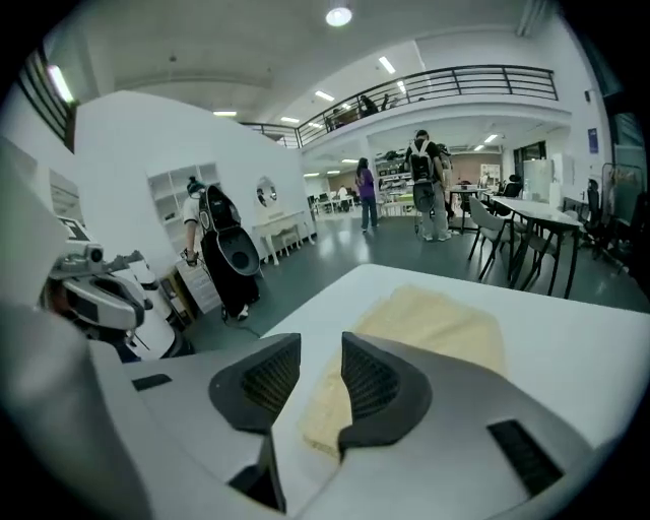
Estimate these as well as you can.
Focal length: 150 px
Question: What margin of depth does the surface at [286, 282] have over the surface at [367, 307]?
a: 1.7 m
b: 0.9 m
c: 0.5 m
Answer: a

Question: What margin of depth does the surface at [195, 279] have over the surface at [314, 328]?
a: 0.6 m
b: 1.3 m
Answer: b

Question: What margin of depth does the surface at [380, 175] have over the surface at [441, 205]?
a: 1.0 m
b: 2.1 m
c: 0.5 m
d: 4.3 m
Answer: b

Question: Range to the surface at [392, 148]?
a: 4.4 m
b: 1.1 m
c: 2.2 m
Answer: a

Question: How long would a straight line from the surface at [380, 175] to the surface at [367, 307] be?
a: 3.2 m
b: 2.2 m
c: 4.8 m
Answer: c

